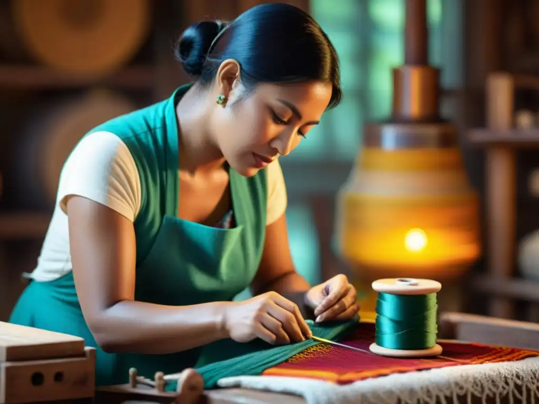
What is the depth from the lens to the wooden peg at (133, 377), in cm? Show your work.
Edge pixels: (133, 367), (132, 388)
True size across the line of sight ≈ 2.7 cm
Size in pixels = √((133 − 132)² + (388 − 367)²) = 21 px
Focal length ≈ 1670 px
Depth = focal length × true size / size in pixels = 1670 × 2.7 / 21 = 214.7 cm
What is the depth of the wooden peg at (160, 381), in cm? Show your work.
Edge pixels: (159, 371), (159, 392)
True size across the line of sight ≈ 2.6 cm
Size in pixels = 392 − 371 = 21 px
Depth = focal length × true size / size in pixels = 1670 × 2.6 / 21 = 206.8 cm
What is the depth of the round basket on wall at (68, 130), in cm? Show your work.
Edge pixels: (117, 94), (27, 201)
True size across the line of sight ≈ 29.0 cm
Size in pixels = √((117 − 27)² + (201 − 94)²) = 140 px
Depth = focal length × true size / size in pixels = 1670 × 29.0 / 140 = 345.9 cm
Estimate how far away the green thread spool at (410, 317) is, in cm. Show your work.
Edge pixels: (404, 277), (404, 357)
True size across the line of sight ≈ 11.1 cm
Size in pixels = 357 − 277 = 80 px
Depth = focal length × true size / size in pixels = 1670 × 11.1 / 80 = 231.7 cm
